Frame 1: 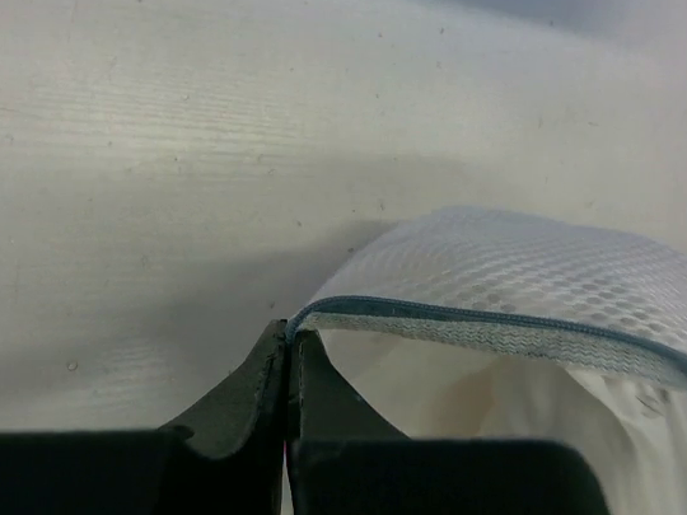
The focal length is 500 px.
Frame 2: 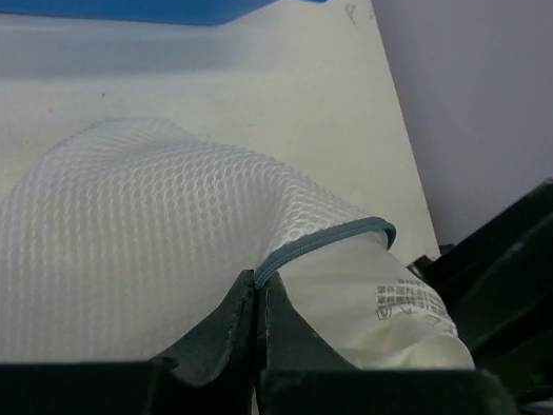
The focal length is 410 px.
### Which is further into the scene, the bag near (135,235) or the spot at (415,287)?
the bag near (135,235)

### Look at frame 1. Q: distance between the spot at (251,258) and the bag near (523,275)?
5.2 inches

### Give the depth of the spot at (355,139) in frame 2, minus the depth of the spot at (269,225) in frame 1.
14.5 inches

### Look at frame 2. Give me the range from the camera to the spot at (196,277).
6.9 inches

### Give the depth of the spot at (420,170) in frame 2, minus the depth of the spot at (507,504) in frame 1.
29.7 inches

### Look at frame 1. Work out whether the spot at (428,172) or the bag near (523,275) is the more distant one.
the spot at (428,172)

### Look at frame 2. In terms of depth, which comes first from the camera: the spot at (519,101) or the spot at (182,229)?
the spot at (182,229)

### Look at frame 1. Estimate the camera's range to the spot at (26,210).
6.8 inches

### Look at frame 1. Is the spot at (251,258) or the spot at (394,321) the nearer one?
the spot at (394,321)

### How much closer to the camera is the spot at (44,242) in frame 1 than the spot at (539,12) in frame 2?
17.4 inches

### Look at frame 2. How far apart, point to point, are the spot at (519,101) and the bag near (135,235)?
27.1 inches

